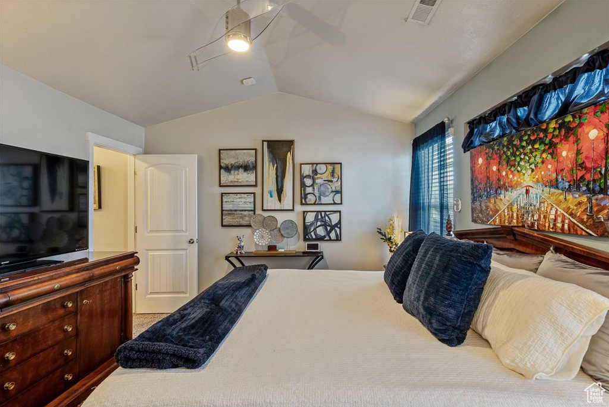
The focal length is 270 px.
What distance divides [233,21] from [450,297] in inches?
75.0

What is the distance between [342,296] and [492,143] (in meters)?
1.55

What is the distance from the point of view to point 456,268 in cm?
121

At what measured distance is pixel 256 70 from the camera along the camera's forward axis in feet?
9.59

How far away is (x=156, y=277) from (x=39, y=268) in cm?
181

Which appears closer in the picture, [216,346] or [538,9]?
[216,346]

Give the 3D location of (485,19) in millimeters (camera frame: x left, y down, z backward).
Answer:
(-1050, -1068, -1580)

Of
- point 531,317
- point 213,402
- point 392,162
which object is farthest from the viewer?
point 392,162

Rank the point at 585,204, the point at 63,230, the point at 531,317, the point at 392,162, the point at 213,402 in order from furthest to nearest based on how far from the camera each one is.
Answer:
1. the point at 392,162
2. the point at 63,230
3. the point at 585,204
4. the point at 531,317
5. the point at 213,402

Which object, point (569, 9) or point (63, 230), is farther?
point (63, 230)

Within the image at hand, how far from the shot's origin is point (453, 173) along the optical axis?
8.40 feet

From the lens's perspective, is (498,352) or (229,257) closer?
(498,352)

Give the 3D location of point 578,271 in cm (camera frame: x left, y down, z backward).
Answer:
(-111, 27, -110)

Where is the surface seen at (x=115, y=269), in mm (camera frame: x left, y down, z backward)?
(1457, 507, -2105)

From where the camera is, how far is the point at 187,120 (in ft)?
11.9

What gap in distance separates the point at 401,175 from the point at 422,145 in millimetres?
543

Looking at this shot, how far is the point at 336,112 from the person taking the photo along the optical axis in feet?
11.9

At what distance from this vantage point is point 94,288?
1972 mm

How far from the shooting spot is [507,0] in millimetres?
1413

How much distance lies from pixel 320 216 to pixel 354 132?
1207 millimetres

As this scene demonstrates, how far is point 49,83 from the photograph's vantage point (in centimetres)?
220

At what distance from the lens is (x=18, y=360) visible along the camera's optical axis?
1.46m

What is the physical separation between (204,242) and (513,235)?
326cm
